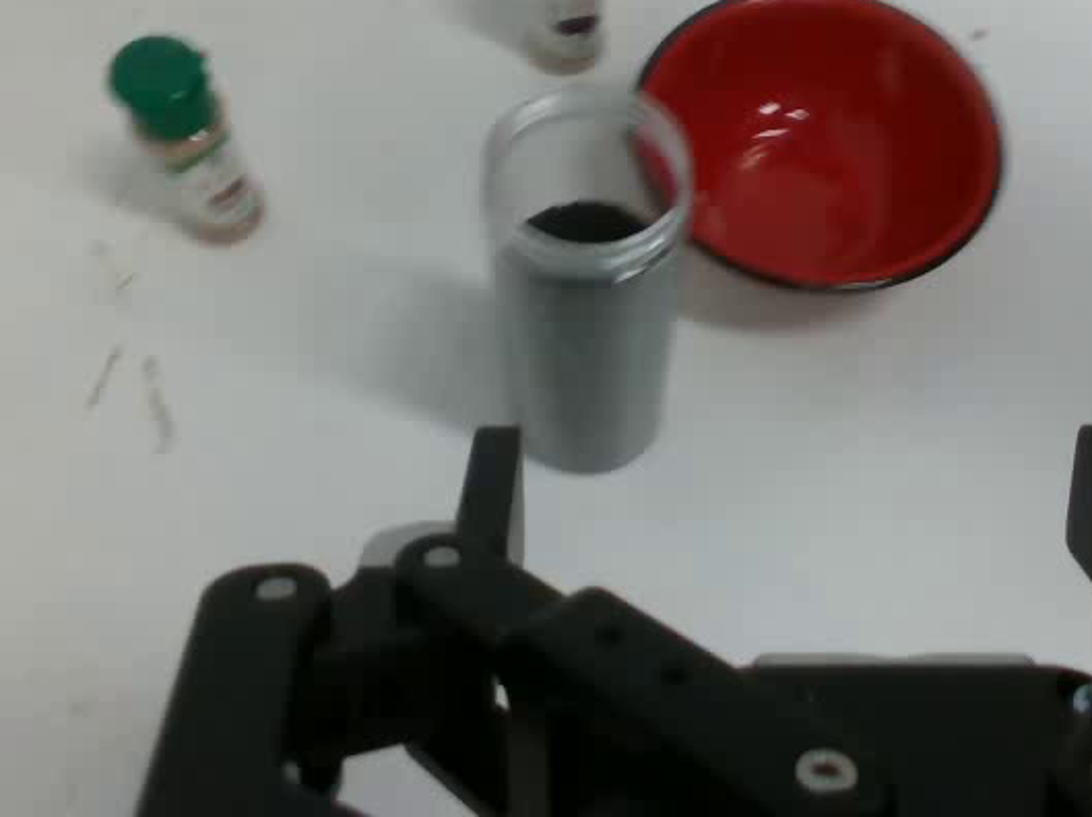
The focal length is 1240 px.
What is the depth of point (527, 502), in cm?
49.9
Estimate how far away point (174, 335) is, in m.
0.529
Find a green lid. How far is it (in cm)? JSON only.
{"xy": [155, 73], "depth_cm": 47.1}
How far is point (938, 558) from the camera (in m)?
0.491
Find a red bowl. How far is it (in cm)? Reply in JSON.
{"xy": [839, 126], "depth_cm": 57.4}
